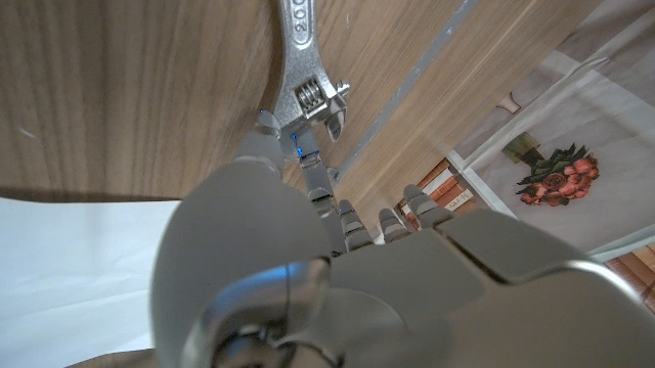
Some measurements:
Is the surface at column 60, row 330 nearer to the camera than the surface at column 125, row 131, or the other way round? Tell me briefly.
the surface at column 125, row 131

Need depth of the surface at column 381, row 62 from the camera. Answer in cm. Tell me briefly.
I'd say 19 cm.

How far from the camera would you say the surface at column 505, row 50 is? Answer in cm. Tell me briefly.
Looks like 28 cm.

Compute the depth of the surface at column 262, row 17 in camera coordinates. Answer in cm. Tell me briefly.
Estimated at 12 cm.

does the surface at column 359, row 186 sit further than 70 cm away from the lens
nope

